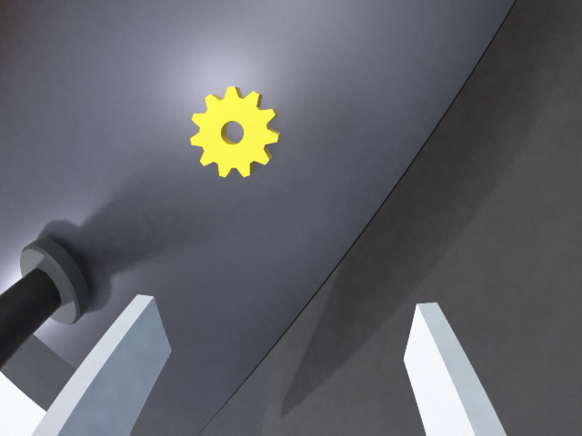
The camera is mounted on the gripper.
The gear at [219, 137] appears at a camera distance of 0.166 metres.
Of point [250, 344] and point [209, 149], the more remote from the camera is point [250, 344].
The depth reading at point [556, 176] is 0.151 metres.
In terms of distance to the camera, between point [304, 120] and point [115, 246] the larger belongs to point [115, 246].
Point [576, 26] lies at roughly 0.158 metres from the camera.
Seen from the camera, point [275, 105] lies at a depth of 0.167 metres.
